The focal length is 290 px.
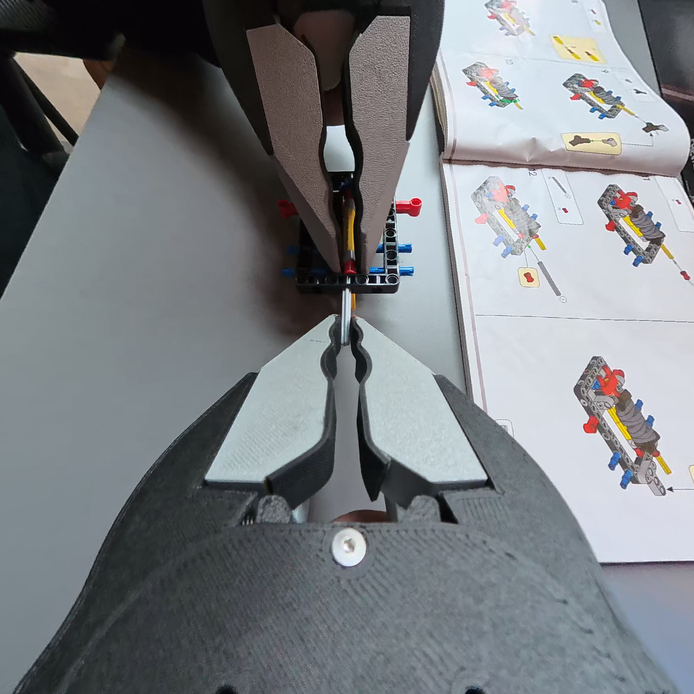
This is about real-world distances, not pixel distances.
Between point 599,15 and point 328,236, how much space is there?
42.7 cm

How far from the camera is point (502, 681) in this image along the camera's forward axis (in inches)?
1.46

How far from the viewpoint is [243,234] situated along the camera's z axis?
0.198 meters

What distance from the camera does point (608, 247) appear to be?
20.7cm

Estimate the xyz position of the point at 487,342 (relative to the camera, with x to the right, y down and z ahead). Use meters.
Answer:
(0.087, -0.003, 0.180)

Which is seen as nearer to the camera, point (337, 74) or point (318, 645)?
point (318, 645)

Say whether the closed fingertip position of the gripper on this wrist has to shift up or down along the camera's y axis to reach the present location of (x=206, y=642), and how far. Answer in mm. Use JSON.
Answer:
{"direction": "down", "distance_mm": 54}

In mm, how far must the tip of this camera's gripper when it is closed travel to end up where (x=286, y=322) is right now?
45

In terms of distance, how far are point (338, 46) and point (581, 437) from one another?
235 mm

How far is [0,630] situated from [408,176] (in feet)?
1.104

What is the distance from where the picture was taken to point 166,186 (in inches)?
8.13

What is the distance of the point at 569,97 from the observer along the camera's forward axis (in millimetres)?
246

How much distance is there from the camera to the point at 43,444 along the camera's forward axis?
0.151m

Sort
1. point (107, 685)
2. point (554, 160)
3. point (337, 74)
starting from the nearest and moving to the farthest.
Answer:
point (107, 685)
point (337, 74)
point (554, 160)

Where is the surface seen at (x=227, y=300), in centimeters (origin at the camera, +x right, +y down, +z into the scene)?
(-7.4, -2.9, 18.2)

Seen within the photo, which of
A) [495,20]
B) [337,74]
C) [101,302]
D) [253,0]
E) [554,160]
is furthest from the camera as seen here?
[495,20]

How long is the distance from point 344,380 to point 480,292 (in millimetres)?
106

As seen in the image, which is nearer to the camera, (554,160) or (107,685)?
(107,685)

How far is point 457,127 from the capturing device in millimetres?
216

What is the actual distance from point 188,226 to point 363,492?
201mm

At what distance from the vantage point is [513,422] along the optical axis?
0.543 feet

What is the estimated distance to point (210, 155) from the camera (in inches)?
8.57

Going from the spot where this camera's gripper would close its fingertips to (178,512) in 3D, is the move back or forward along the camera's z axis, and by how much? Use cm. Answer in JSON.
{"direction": "back", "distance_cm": 9.5}

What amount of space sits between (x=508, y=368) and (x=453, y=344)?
3.4cm

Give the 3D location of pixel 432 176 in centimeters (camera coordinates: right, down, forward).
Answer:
(6.6, -13.2, 22.5)

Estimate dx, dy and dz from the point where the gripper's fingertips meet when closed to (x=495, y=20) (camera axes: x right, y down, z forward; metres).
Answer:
(0.148, -0.309, 0.135)

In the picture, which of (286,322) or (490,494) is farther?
(286,322)
